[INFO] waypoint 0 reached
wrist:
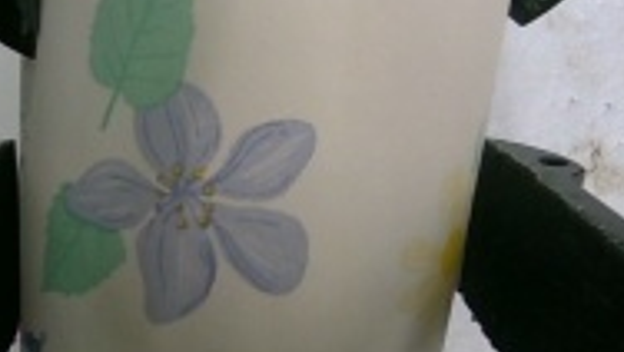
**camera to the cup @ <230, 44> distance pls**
0.059 m

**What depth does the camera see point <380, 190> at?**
0.065 m

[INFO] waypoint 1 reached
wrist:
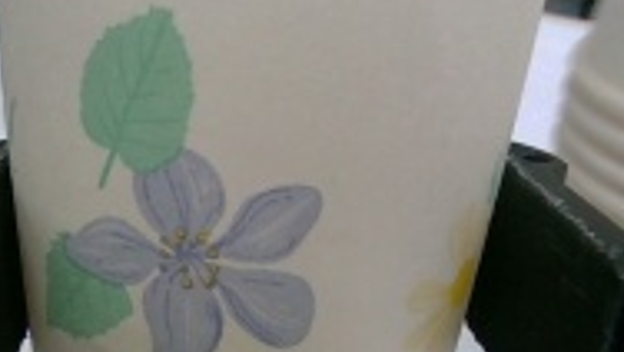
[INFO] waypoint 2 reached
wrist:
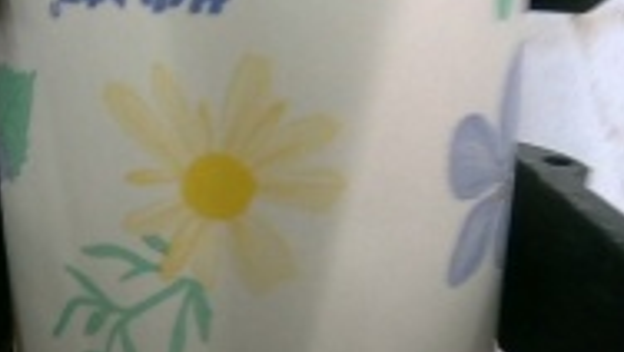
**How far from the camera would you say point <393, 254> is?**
0.078 m

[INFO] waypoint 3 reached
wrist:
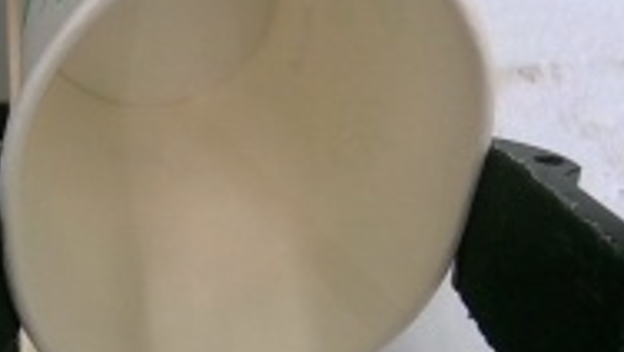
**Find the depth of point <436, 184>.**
0.104 m

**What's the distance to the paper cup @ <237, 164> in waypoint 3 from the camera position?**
0.135 m

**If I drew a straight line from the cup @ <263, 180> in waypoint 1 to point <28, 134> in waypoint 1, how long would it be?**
0.026 m

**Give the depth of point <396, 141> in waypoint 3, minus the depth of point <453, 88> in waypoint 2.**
0.032 m

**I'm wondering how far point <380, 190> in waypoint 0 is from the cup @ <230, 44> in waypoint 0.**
0.018 m

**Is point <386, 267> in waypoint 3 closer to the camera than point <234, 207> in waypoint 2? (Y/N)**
N

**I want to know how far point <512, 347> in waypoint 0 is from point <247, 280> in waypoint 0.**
0.040 m

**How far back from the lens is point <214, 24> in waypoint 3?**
0.139 m

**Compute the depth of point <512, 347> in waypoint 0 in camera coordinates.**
0.088 m

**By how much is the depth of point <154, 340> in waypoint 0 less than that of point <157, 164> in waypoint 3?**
0.068 m

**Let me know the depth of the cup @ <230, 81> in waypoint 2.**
0.068 m

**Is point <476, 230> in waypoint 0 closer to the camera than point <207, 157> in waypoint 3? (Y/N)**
Y

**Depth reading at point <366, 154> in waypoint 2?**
0.073 m

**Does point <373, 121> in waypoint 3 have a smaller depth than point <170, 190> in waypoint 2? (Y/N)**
N

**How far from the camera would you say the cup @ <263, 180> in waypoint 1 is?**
0.065 m

